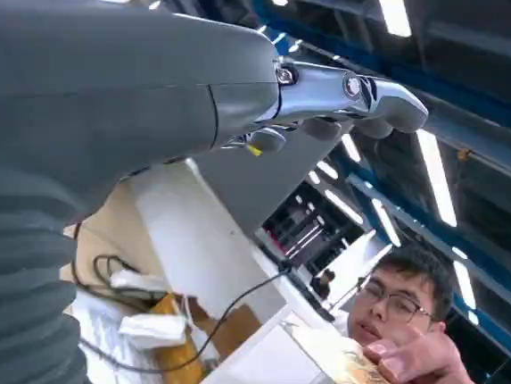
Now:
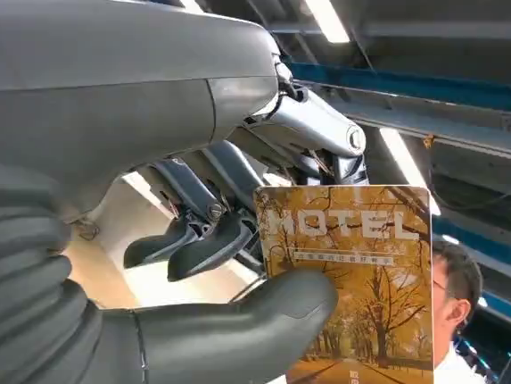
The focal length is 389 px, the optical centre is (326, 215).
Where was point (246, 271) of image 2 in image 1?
[265, 263]
